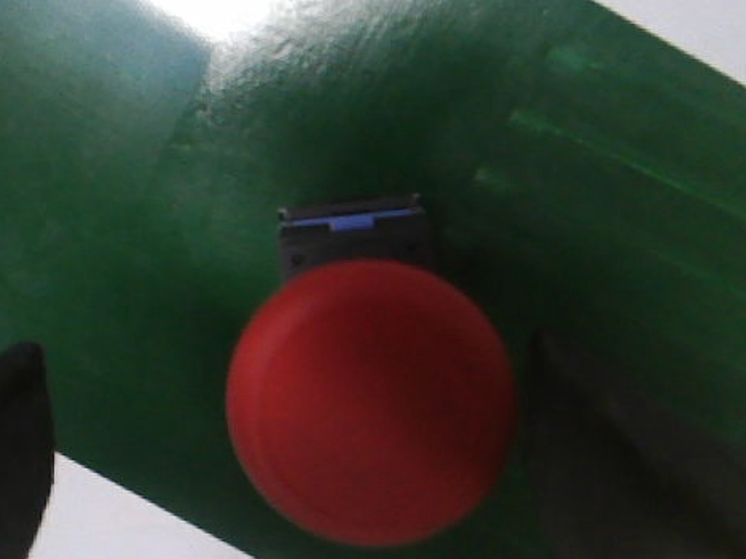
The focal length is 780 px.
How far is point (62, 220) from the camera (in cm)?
17.8
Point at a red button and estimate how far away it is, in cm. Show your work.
Position in the image: (372, 402)
Opposite edges: (227, 402), (515, 402)
Size in pixels = 515 - 227 = 288 px
Real size: about 4.0 cm
Depth = focal length * real size / size in pixels = 780 * 4.0 / 288 = 10.8 cm
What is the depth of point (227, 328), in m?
0.179
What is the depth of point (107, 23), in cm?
17.2
